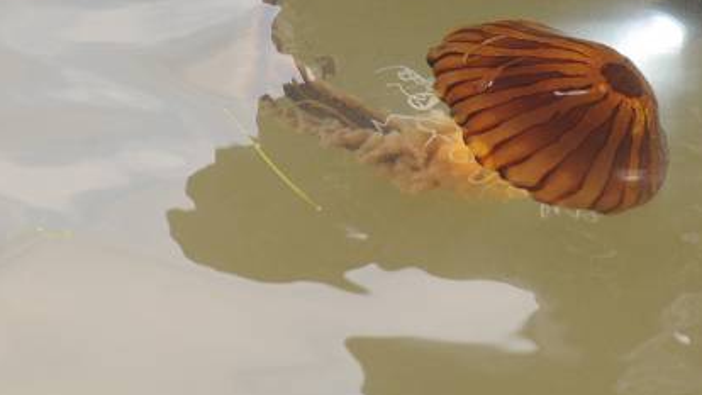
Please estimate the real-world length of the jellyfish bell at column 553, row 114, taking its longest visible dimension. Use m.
about 0.20 meters
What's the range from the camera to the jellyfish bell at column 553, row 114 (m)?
about 1.38 meters
